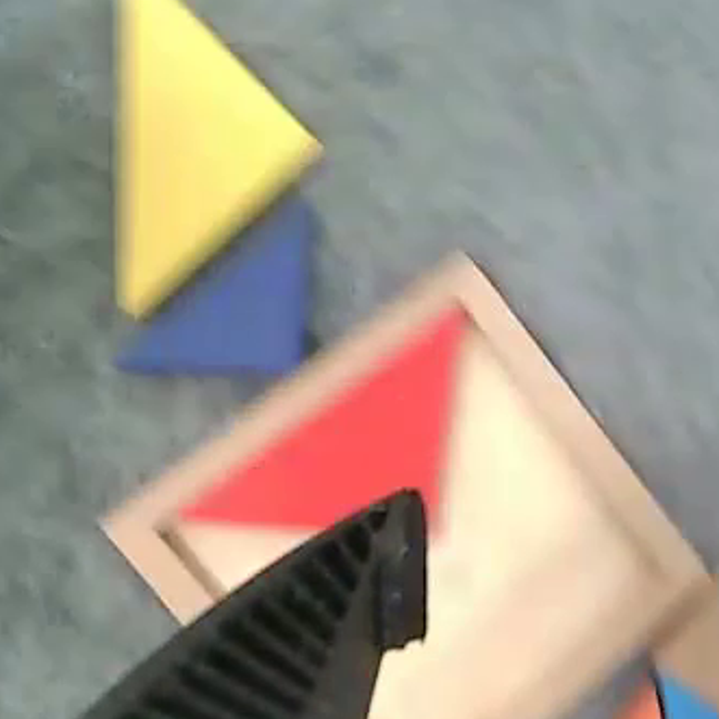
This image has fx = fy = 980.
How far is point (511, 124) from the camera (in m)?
0.295
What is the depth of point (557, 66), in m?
0.300
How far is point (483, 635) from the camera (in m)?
0.284
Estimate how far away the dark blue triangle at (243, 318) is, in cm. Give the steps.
Real size ≈ 3.6 cm
Edges: (203, 272), (289, 370)
Apparent size = √((289 - 203)² + (370 - 272)²) = 130 px
Distance = focal length × real size / apparent size = 980 × 3.6 / 130 = 27.1 cm
